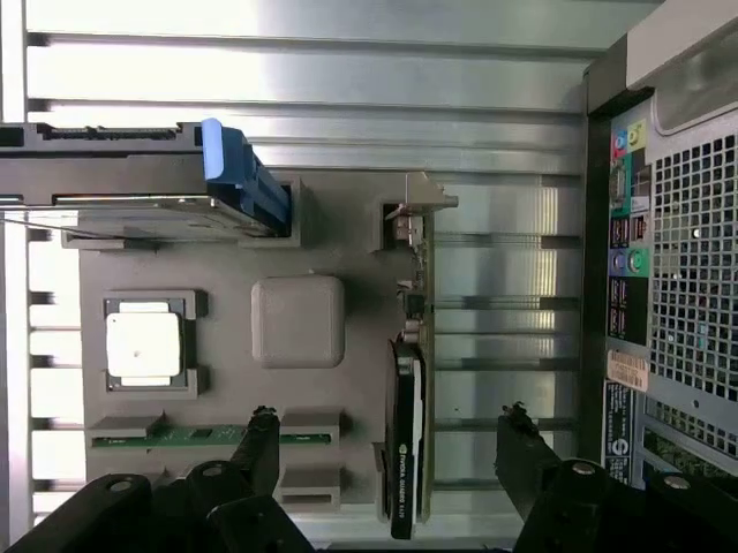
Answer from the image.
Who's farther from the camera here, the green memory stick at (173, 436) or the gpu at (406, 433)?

green memory stick

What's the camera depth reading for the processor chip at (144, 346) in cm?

26.2

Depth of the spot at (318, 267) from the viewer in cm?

28.1

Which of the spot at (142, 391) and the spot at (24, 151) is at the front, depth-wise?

spot at (24, 151)

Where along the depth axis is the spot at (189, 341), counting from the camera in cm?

27.2

